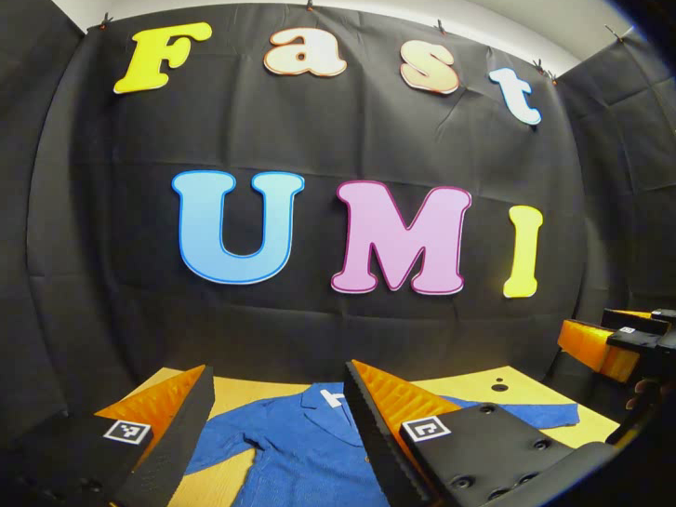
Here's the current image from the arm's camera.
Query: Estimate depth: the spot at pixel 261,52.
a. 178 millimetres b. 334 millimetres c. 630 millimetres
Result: c
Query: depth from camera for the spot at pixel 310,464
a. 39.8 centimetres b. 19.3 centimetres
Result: a
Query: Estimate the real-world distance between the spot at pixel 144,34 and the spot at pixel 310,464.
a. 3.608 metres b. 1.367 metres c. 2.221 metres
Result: b
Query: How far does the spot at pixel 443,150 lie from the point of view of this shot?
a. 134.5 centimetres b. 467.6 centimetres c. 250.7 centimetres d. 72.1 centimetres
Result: d
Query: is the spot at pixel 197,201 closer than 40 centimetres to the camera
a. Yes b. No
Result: b
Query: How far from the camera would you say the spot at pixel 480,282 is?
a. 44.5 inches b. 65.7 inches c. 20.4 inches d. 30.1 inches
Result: d
